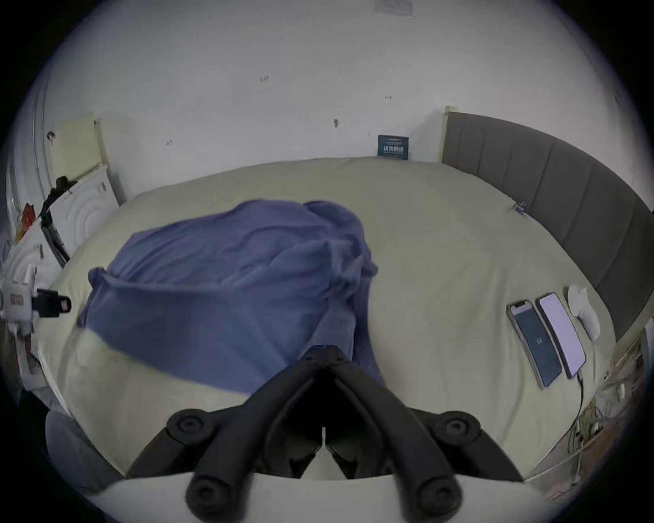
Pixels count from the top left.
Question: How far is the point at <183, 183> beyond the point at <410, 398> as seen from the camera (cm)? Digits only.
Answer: 72

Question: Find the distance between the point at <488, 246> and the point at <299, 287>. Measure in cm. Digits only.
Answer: 36

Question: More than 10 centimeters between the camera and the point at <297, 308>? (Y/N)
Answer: Y

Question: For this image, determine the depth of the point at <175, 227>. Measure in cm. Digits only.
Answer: 38

